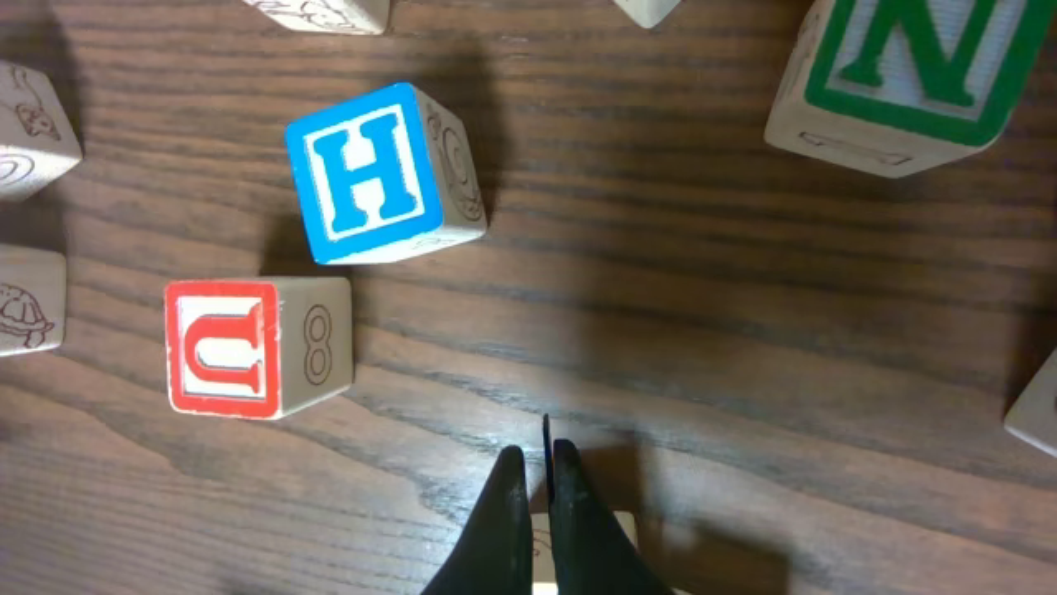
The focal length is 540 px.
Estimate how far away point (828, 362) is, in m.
0.117
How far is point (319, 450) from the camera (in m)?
0.148
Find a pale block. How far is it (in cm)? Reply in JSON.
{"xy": [38, 141], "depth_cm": 15.0}
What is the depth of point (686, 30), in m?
0.120
